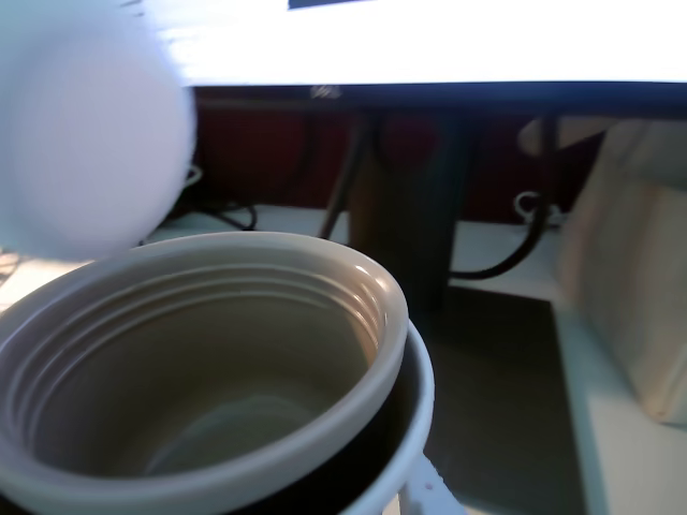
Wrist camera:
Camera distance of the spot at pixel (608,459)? ~16.0 cm
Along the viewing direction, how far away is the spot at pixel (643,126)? ~23.6 cm
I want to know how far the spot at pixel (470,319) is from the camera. ~24.7 cm
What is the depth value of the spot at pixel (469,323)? ~24.3 cm
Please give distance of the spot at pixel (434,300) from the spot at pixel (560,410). ~9.8 cm
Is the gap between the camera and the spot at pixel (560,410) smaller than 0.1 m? no
